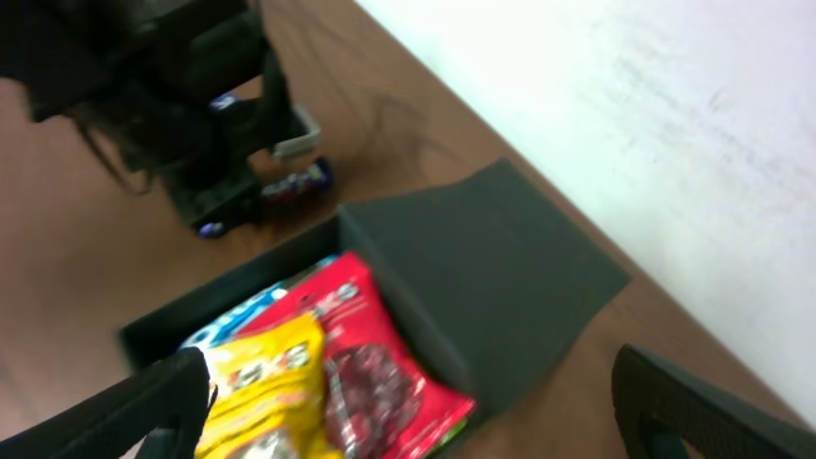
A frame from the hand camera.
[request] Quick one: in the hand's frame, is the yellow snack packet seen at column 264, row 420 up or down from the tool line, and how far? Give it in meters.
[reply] down 0.143 m
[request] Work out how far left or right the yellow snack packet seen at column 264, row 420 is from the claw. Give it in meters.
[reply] left 0.087 m
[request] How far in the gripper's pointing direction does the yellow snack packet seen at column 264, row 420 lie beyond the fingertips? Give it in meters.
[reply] 0.110 m
